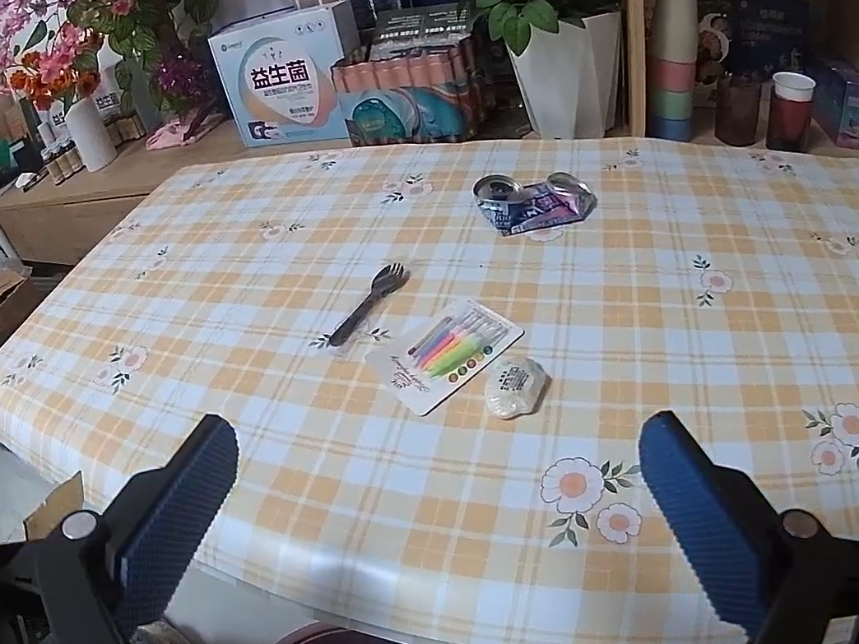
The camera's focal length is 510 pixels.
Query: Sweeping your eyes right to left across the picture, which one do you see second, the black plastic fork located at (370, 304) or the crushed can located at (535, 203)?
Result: the black plastic fork
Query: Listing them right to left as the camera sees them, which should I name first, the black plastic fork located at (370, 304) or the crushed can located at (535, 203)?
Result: the crushed can
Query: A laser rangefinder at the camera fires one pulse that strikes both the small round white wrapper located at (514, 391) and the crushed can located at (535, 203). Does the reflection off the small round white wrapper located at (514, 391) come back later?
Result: no
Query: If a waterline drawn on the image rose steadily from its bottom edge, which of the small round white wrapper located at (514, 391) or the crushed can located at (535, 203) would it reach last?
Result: the crushed can
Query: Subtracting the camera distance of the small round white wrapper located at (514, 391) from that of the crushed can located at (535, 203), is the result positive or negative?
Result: positive
